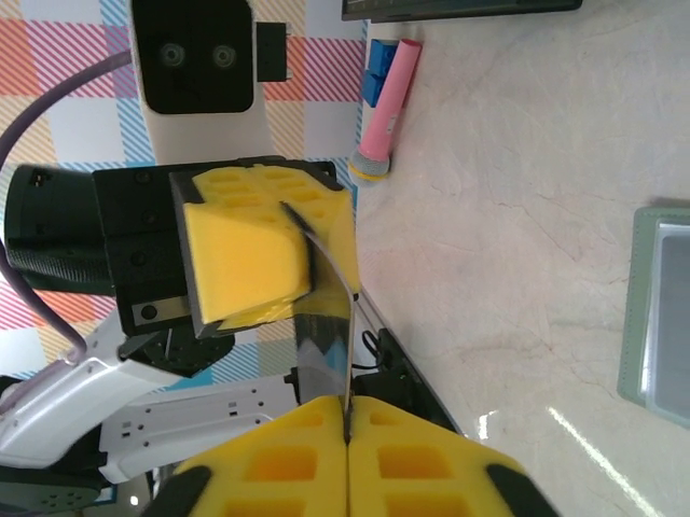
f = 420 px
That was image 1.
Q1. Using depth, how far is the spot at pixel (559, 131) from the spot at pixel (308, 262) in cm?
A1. 23.5 centimetres

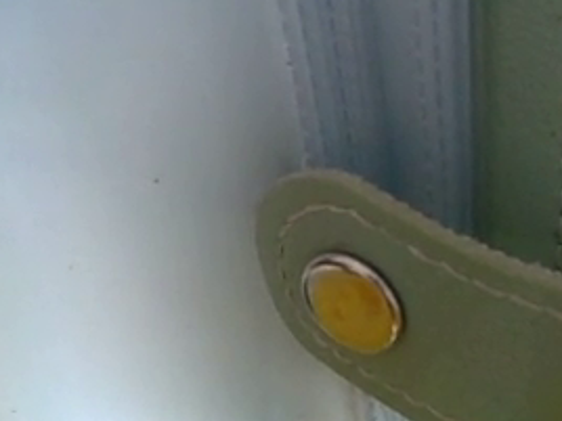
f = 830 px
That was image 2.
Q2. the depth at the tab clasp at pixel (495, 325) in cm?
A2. 6.6 centimetres

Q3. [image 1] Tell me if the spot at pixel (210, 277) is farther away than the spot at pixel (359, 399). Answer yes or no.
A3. yes

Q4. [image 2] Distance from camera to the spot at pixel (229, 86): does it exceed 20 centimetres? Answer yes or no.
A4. no

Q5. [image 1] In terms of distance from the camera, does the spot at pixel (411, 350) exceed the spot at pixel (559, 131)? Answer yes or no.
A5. yes

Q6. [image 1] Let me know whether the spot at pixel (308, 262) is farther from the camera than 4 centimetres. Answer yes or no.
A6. yes

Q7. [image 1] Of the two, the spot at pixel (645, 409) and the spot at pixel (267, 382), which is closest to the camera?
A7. the spot at pixel (645, 409)

